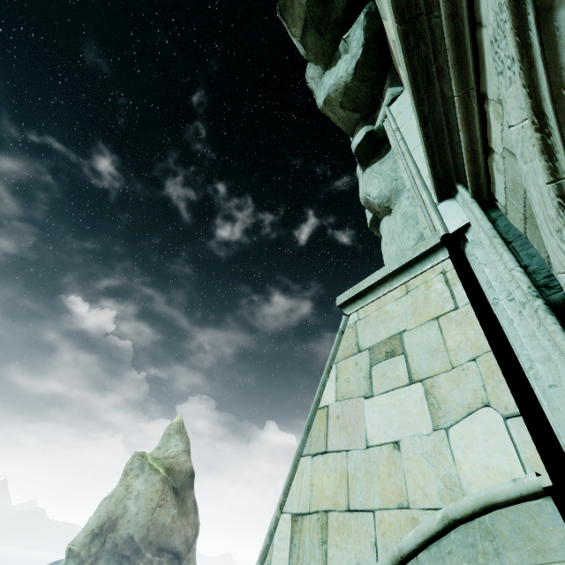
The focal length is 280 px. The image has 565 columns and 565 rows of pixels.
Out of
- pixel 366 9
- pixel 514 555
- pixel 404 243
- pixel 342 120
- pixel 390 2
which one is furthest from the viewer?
pixel 342 120

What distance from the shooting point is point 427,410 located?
1982 millimetres

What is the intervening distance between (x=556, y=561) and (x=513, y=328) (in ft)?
3.82

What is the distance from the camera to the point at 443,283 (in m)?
2.42

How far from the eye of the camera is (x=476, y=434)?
1.68 m

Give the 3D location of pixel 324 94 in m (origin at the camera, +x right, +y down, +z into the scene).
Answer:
(1.06, -4.76, 7.14)

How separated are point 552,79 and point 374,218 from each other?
22.9 feet

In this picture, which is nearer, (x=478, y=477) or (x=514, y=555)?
(x=514, y=555)

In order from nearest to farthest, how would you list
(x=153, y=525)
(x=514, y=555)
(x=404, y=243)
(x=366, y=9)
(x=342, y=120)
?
(x=514, y=555) < (x=404, y=243) < (x=366, y=9) < (x=342, y=120) < (x=153, y=525)

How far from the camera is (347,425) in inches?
97.7

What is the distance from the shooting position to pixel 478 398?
5.81 feet

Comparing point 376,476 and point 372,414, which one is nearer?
point 376,476

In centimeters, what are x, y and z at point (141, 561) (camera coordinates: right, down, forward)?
(-1506, 2979, 3022)

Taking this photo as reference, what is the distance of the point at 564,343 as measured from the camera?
1378mm

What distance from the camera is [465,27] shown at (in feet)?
5.29

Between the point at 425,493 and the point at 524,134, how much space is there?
6.77ft

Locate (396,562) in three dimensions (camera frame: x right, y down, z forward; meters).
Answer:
(0.65, 1.58, 1.60)

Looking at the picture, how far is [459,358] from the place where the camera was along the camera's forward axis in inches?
78.3

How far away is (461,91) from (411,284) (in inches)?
60.6

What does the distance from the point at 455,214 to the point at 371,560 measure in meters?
2.75

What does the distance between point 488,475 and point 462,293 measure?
1223mm

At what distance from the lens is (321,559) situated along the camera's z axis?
6.73 ft

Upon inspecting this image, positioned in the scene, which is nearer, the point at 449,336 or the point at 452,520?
the point at 452,520
